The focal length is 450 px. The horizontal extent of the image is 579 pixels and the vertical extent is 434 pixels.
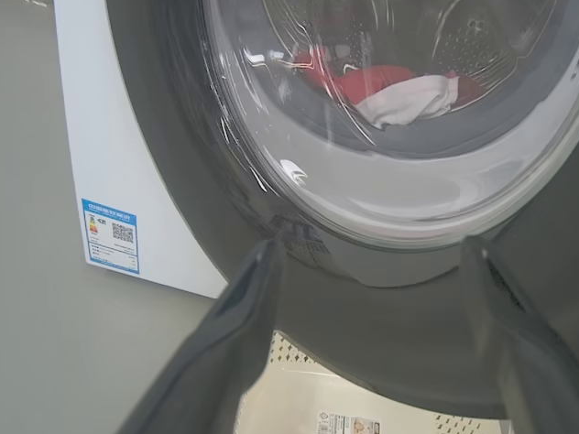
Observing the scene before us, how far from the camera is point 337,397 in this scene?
58.1 cm

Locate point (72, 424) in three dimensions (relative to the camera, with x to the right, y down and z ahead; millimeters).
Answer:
(-223, 216, 528)

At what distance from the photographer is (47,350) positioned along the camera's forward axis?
1.919 feet

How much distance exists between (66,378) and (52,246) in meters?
0.207

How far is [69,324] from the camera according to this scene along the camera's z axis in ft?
2.008

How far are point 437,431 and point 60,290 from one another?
0.512 metres

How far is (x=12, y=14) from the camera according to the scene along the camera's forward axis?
3.648ft

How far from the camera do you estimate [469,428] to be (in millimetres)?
489

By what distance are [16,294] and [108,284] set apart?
0.338ft

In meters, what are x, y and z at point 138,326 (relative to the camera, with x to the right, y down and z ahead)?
(-0.187, 0.137, 0.624)

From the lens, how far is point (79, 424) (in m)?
0.528

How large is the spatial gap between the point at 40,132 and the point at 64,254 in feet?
0.944

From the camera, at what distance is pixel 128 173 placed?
0.528 m

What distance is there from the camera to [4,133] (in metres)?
0.836

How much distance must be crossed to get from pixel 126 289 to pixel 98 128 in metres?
0.251

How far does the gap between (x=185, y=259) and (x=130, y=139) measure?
17.5 cm

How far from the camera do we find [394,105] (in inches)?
18.08

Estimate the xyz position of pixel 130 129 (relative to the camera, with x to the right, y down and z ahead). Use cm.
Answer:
(-16.0, -9.0, 48.7)
